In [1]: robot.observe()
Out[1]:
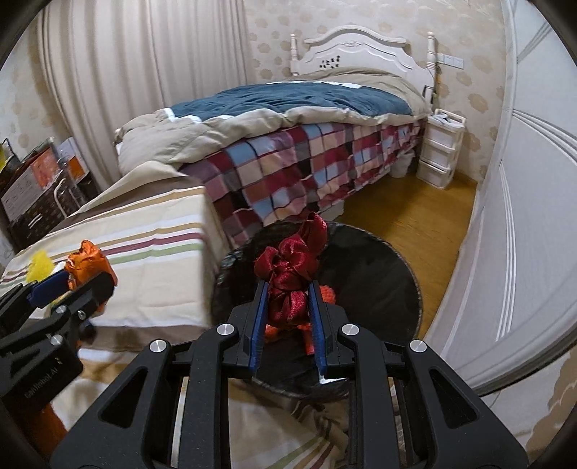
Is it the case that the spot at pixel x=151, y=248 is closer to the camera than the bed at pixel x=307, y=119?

Yep.

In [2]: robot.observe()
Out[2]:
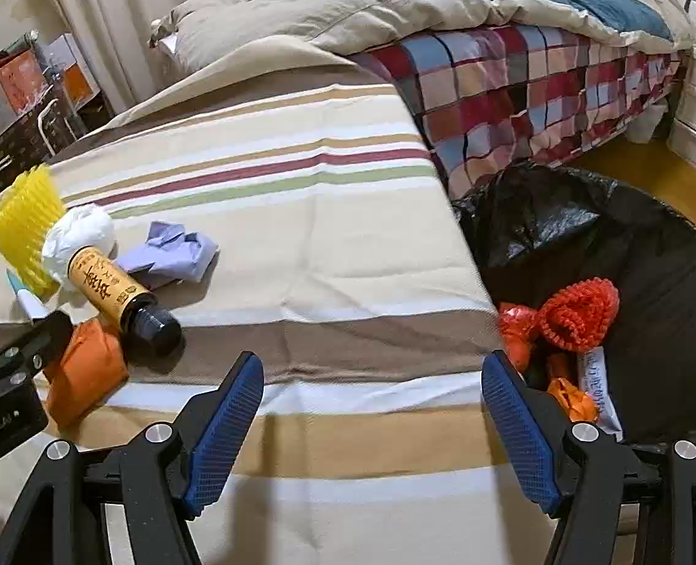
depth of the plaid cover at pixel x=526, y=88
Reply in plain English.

Roughly 58.1 centimetres.

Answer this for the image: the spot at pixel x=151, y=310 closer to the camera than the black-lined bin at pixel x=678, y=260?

Yep.

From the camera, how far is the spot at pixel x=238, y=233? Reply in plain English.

The camera is 19.8 centimetres from the spot at pixel x=238, y=233.

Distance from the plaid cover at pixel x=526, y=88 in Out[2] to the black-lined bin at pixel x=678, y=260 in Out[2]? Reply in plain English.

My estimate is 48.4 centimetres.

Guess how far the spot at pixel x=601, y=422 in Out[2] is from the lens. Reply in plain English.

It's roughly 25.8 centimetres from the lens.

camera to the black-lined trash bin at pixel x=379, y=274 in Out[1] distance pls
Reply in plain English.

About 31.5 centimetres.

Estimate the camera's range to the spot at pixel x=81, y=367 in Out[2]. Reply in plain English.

The camera is 13.8 centimetres from the spot at pixel x=81, y=367 in Out[2].

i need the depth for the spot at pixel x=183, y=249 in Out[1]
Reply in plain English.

It's 23.6 centimetres away.

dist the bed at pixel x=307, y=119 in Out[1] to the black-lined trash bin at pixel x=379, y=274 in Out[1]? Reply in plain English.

Roughly 51.2 centimetres in a straight line.

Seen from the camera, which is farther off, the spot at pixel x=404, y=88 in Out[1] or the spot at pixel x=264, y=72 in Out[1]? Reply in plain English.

The spot at pixel x=264, y=72 in Out[1] lies farther out.

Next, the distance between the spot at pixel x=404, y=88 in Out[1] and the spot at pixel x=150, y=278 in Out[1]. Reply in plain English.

Around 174.1 centimetres.

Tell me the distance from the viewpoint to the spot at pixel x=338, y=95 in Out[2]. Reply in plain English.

Roughly 29.6 centimetres from the viewpoint.

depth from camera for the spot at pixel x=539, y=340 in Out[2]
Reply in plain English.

It's about 30.4 centimetres away.

